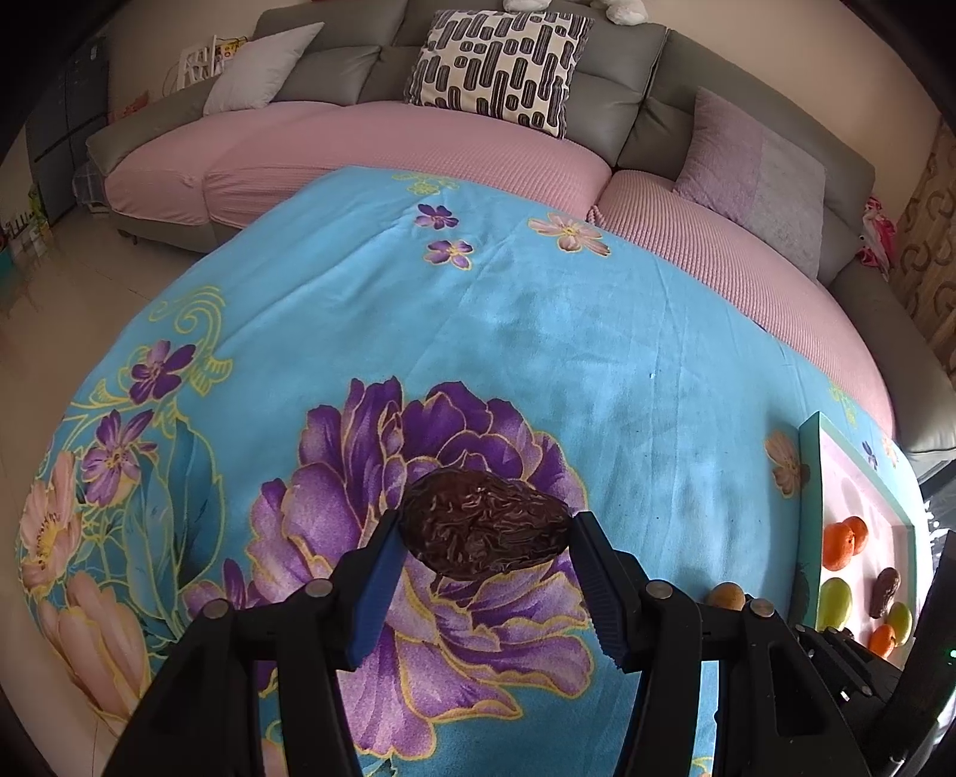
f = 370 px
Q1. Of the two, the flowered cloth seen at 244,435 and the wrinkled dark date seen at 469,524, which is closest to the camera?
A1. the wrinkled dark date

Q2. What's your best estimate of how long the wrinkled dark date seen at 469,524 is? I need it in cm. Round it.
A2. 5 cm

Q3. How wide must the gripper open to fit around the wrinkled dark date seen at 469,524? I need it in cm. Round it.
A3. 3 cm

